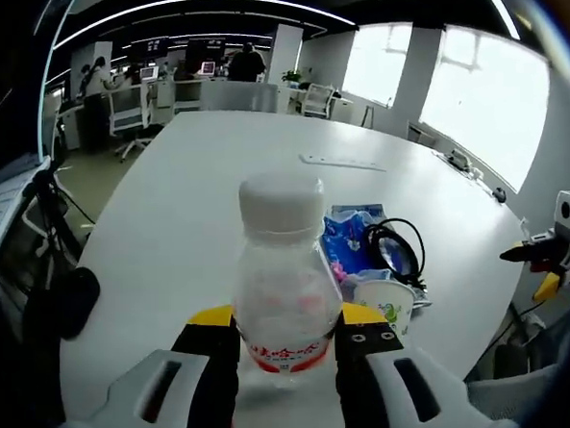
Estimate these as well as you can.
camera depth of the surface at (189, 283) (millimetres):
206
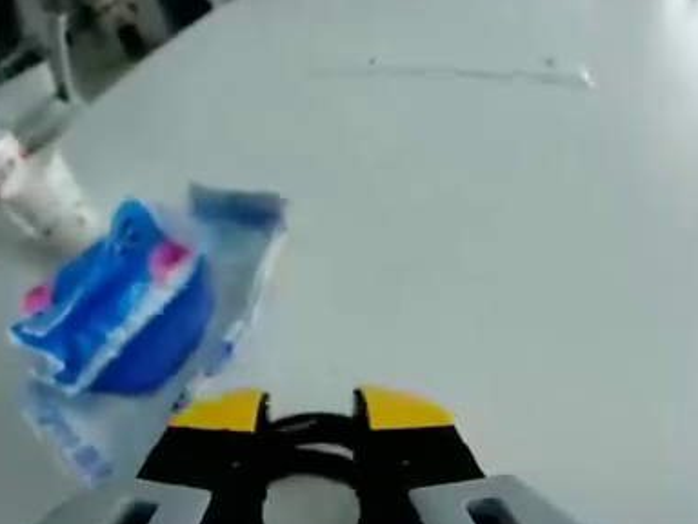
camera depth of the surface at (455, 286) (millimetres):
200
